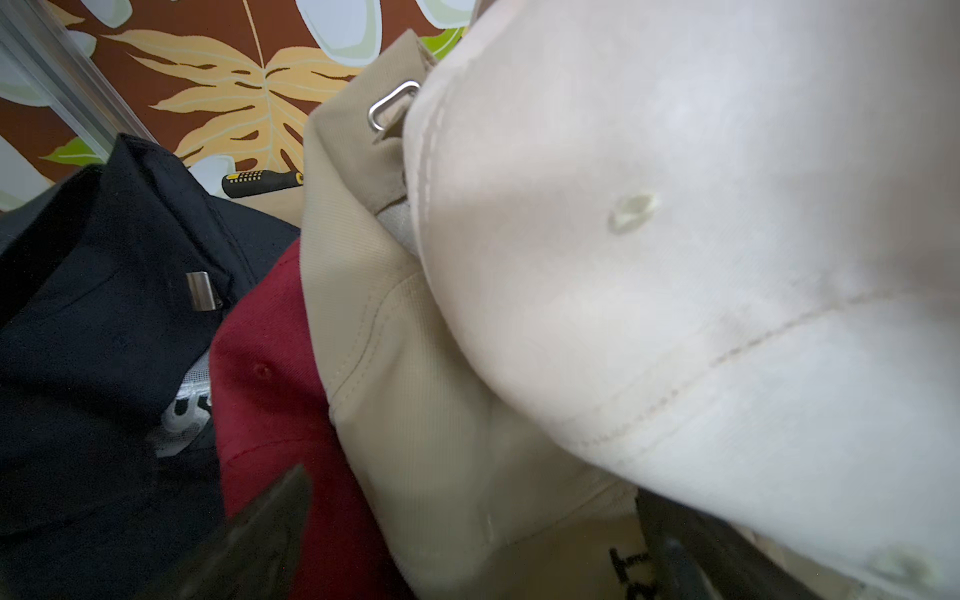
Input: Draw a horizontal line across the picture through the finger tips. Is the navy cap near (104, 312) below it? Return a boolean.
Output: false
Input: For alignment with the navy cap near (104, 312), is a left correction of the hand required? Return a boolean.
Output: true
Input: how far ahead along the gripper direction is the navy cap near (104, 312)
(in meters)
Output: 0.109 m
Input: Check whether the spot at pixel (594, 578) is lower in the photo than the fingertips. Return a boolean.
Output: true
